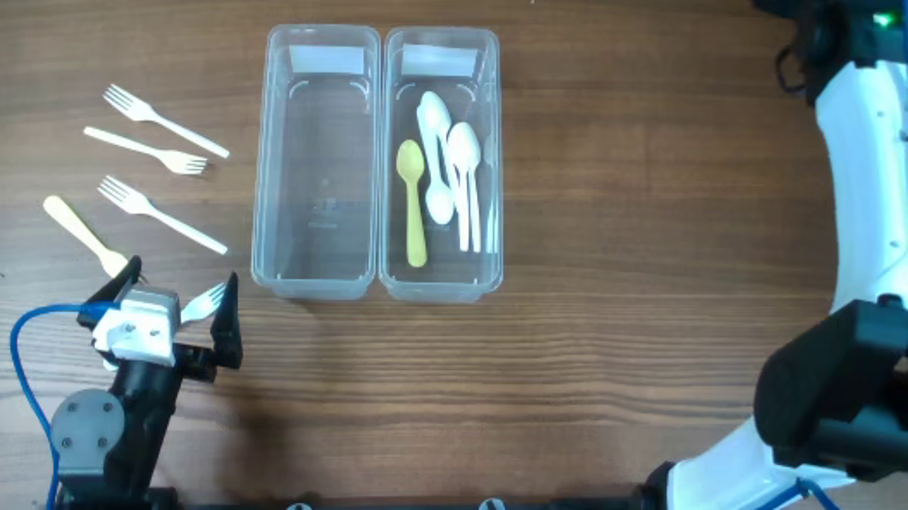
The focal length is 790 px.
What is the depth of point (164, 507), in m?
0.664
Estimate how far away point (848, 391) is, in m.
0.444
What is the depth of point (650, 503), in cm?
70.5
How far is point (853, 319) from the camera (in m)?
0.427
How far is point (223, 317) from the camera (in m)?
0.712
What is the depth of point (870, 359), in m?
0.428
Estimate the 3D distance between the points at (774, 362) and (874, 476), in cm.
8.9
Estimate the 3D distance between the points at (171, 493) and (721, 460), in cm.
46.7
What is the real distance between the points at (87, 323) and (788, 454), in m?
0.570
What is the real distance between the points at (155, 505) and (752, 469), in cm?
45.9
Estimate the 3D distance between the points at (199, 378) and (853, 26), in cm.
59.2
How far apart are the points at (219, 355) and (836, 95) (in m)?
0.537
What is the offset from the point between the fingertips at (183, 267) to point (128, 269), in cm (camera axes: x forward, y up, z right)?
-1.5, -0.1, -4.9
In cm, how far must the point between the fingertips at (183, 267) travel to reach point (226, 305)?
7.3
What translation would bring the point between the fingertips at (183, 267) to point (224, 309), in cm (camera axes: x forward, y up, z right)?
-4.4, -3.6, 4.9
